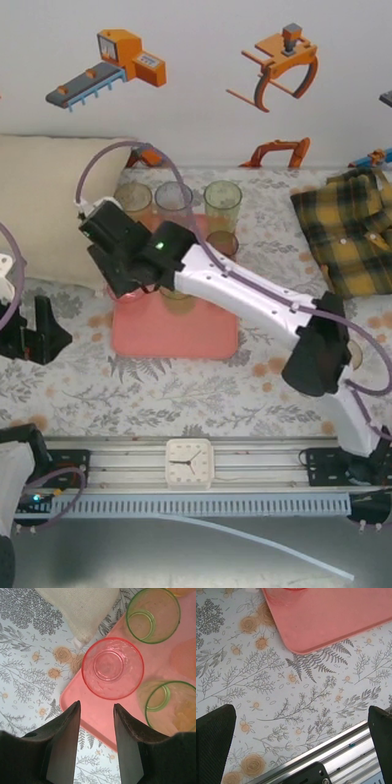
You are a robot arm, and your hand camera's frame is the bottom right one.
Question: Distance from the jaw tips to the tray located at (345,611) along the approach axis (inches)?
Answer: Along the gripper's pointing direction, the tray located at (345,611) lies ahead of the fingertips by 11.4 inches.

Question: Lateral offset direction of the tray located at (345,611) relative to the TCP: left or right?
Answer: With the gripper as reference, the tray located at (345,611) sits to the right.

